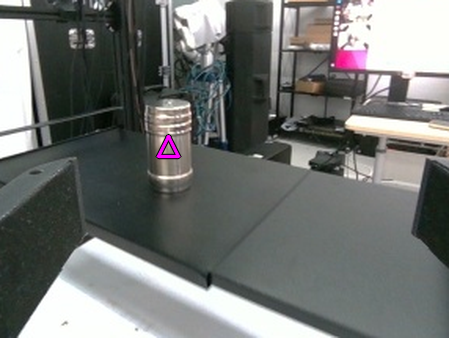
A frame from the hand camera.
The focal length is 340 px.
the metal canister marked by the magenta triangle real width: 3.9cm
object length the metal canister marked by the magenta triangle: 8.3cm
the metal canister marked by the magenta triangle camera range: 29.8cm
